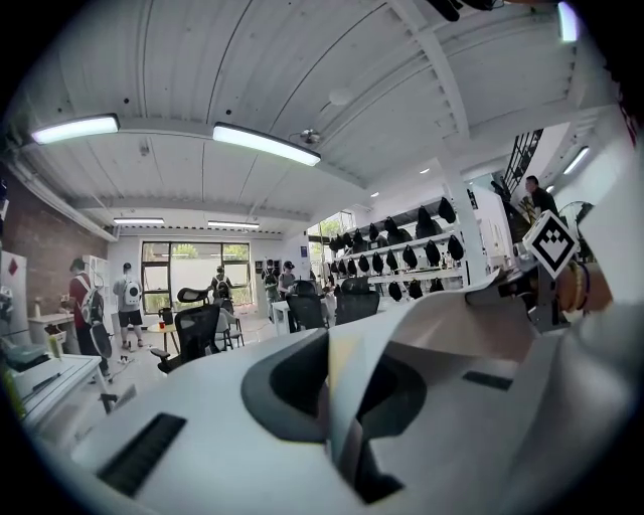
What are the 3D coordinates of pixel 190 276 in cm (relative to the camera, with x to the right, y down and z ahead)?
(-366.1, 55.7, 334.0)

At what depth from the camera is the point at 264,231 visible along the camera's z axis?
4.49 meters

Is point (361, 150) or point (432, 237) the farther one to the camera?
point (361, 150)

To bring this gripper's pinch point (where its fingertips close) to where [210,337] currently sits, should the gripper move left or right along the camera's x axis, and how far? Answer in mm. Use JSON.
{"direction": "left", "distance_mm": 1058}

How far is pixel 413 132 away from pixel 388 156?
556 mm

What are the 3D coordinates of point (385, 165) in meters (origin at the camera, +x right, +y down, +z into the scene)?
(1.048, -1.554, 2.280)

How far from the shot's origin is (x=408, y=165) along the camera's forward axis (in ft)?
6.65

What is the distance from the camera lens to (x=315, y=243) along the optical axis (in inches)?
216.32

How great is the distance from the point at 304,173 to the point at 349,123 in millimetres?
1110

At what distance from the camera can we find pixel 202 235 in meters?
3.52

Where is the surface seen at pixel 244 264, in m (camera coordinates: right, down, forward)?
(-2.350, 0.241, 4.113)

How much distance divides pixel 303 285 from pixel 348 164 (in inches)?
79.13

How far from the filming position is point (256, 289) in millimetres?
4128

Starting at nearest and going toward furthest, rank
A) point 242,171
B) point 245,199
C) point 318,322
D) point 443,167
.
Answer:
point 318,322 < point 443,167 < point 242,171 < point 245,199

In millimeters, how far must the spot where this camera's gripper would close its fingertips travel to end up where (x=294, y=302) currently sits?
1558

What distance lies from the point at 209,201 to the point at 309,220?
8.007ft

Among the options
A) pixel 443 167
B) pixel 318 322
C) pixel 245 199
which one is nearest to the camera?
pixel 318 322

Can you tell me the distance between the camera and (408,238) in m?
1.86

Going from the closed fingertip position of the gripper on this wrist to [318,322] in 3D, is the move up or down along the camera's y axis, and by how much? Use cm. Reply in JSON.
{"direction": "down", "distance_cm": 60.6}

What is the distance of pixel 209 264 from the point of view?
365.3 cm

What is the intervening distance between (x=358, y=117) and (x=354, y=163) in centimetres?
86.7

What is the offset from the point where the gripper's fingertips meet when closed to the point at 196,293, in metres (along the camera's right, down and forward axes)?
(-1.071, 0.258, 0.914)

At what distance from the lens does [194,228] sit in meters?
3.42

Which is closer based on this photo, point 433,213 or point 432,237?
point 432,237

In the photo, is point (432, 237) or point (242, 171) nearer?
point (432, 237)

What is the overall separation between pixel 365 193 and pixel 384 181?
0.54 m

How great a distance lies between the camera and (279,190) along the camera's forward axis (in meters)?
2.74
